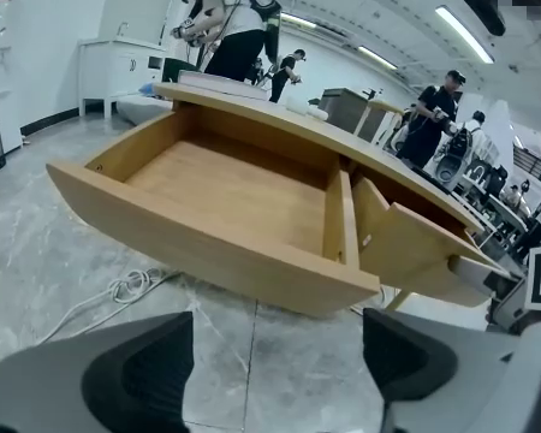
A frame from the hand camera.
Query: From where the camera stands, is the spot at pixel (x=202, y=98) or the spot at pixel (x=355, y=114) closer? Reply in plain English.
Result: The spot at pixel (x=202, y=98) is closest.
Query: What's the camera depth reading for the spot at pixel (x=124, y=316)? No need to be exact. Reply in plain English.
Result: I'd estimate 0.34 m.
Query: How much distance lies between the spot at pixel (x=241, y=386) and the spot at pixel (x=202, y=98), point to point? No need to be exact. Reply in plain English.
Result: Somewhere around 0.56 m.
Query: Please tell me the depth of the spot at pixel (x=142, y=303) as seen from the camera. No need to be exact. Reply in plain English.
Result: Depth: 0.38 m.
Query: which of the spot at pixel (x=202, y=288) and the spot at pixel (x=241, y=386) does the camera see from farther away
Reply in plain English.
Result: It's the spot at pixel (x=202, y=288).
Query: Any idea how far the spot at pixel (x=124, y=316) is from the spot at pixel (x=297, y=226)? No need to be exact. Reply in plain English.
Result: Estimated: 0.46 m.
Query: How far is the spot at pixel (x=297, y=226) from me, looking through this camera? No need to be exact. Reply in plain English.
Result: Close to 0.27 m.
